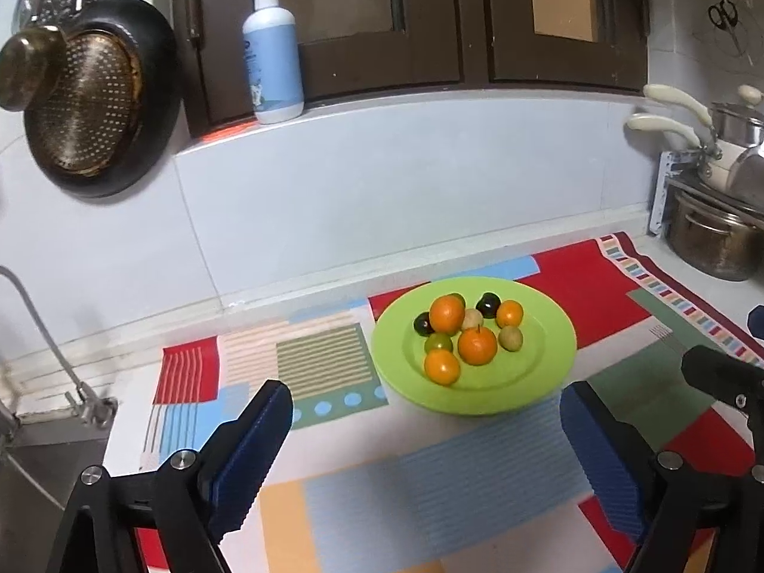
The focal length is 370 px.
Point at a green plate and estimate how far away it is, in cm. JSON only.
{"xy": [524, 376], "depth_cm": 33.8}
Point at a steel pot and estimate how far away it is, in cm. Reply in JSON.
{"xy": [723, 247], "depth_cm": 43.0}
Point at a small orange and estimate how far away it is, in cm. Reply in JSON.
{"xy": [441, 365], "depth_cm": 33.3}
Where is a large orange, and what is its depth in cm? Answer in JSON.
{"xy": [478, 344], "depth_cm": 34.9}
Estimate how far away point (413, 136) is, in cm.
39.3
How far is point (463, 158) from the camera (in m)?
0.427
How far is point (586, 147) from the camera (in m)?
0.478
